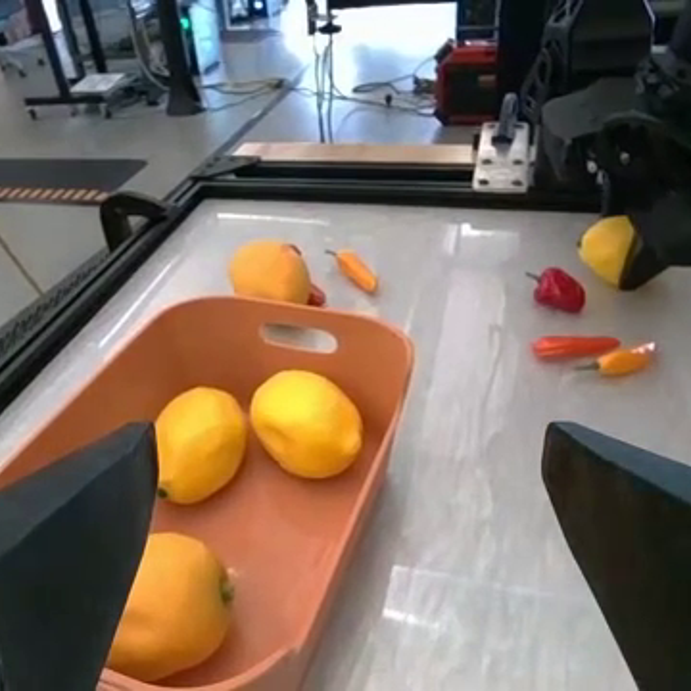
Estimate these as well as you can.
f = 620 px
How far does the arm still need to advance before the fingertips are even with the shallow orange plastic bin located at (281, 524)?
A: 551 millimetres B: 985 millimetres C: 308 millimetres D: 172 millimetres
D
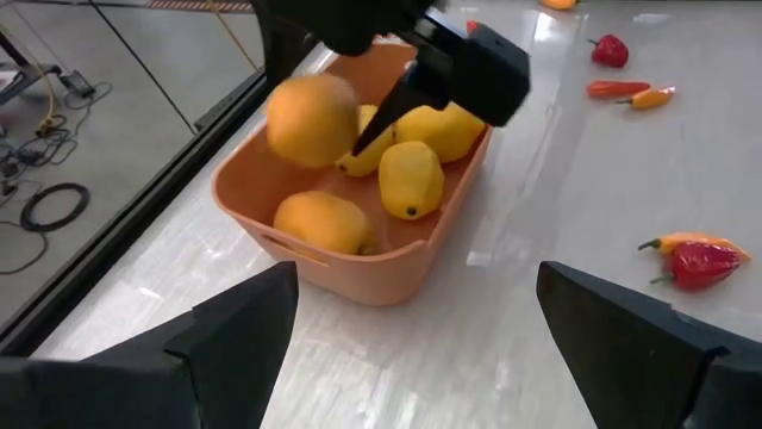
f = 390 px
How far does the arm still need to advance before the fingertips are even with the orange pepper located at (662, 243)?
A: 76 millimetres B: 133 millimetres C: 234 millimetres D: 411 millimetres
B
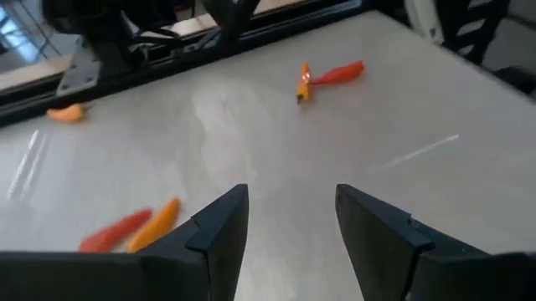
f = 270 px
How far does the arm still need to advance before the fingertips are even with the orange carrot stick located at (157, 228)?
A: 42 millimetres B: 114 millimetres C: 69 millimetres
C
